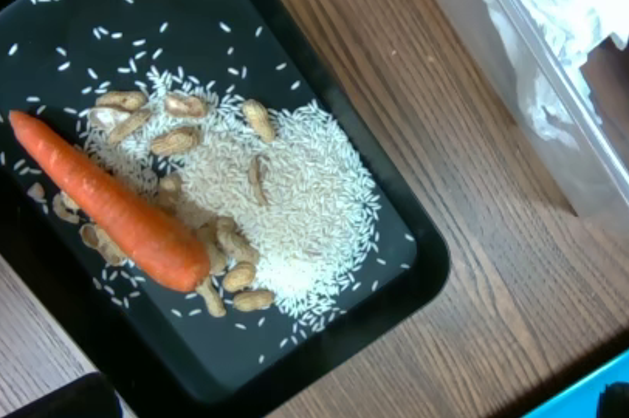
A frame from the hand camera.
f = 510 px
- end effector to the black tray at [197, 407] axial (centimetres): 15.4
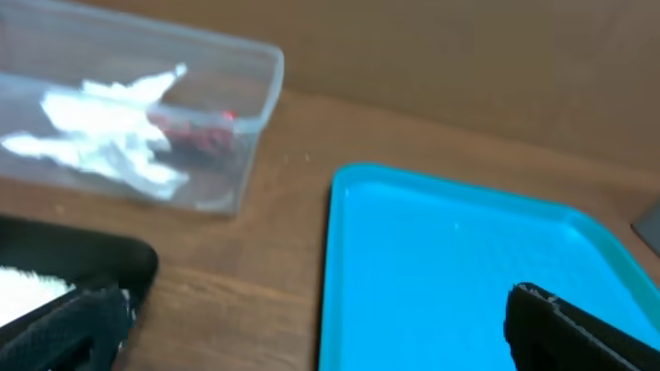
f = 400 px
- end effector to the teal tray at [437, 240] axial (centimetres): 23.0
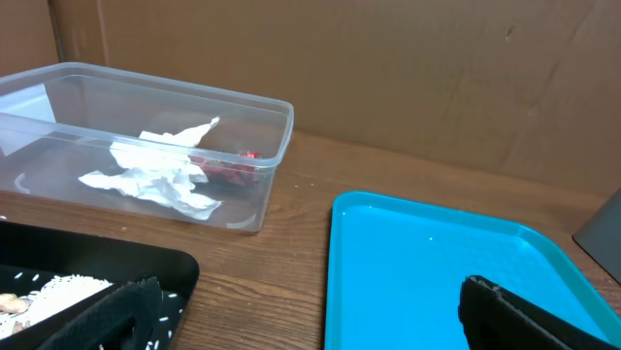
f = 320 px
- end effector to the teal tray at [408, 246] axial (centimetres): 23.2
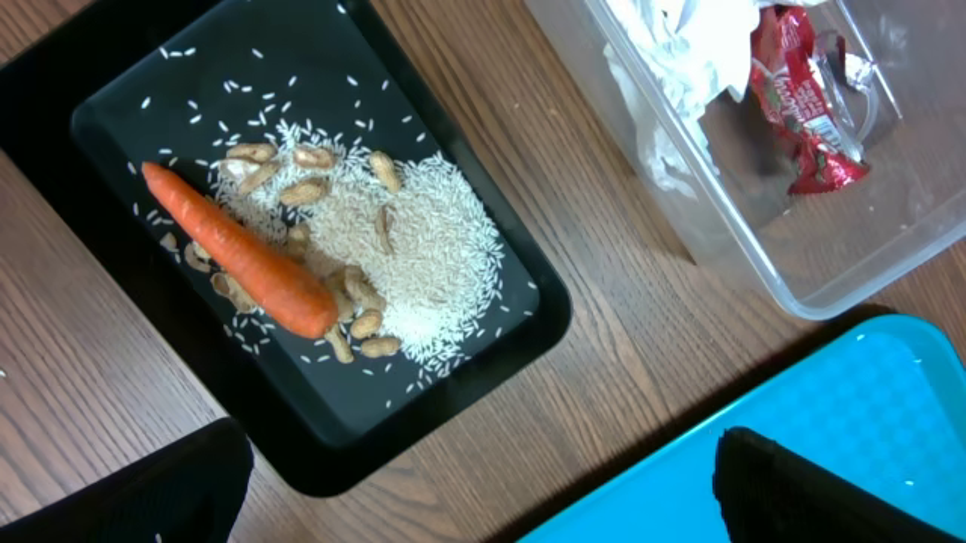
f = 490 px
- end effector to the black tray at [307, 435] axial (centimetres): 15.7
